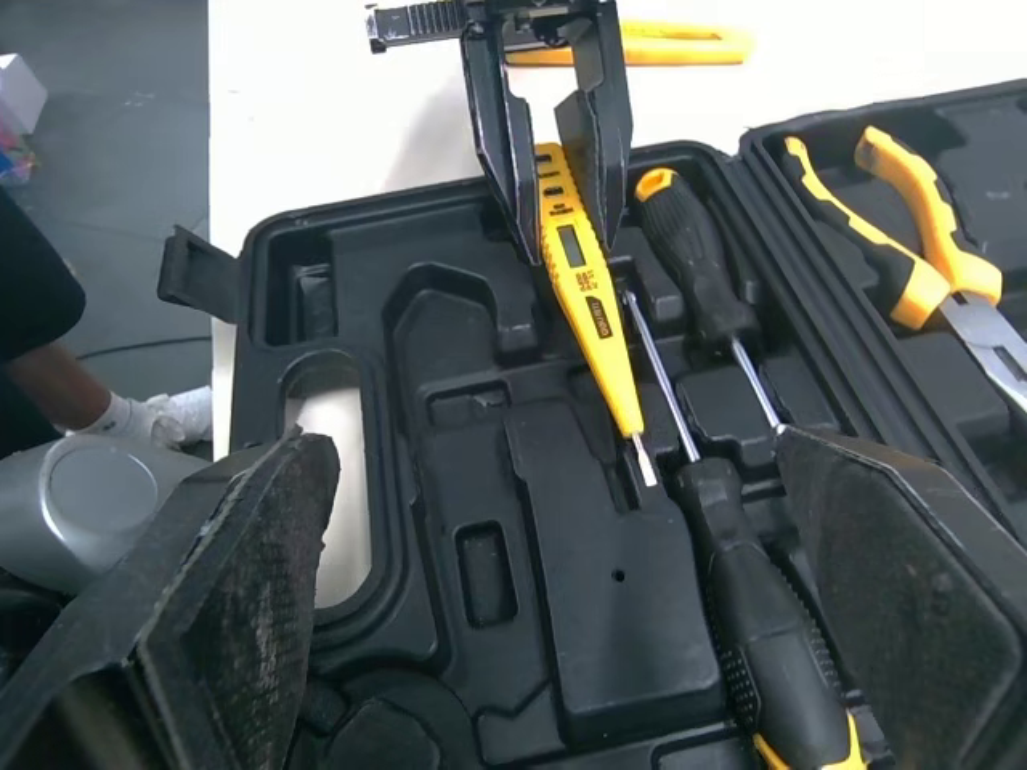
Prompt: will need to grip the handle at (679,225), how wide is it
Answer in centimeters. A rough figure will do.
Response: 2cm

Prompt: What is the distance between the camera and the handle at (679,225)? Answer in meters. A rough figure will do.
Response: 0.23m

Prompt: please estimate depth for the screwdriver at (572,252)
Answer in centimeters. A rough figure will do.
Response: 20cm

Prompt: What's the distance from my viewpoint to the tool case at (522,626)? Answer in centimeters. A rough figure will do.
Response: 17cm

